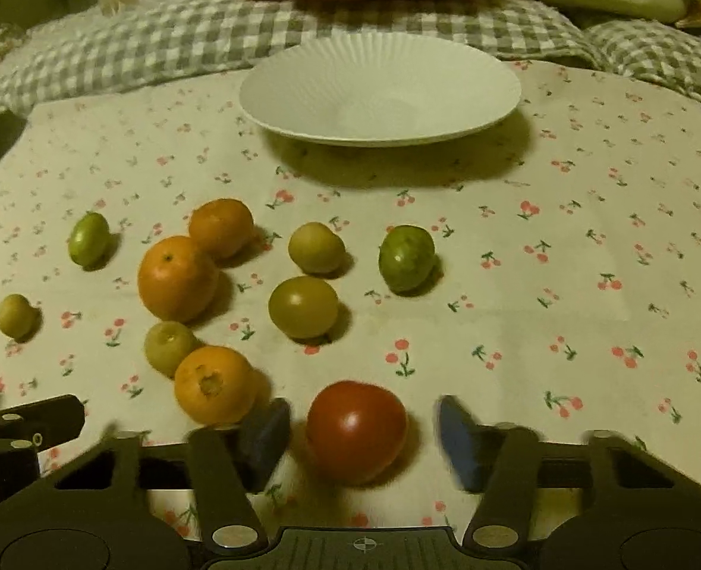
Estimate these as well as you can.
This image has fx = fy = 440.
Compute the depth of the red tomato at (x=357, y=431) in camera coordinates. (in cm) 14.6 centimeters.
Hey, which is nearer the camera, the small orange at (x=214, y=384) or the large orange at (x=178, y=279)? The small orange.
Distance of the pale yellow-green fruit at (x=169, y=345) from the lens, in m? 0.183 meters.
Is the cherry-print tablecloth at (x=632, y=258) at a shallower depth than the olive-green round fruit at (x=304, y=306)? No.
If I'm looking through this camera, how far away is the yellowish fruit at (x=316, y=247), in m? 0.221 meters.
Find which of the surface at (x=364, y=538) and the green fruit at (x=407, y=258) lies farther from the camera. The green fruit at (x=407, y=258).
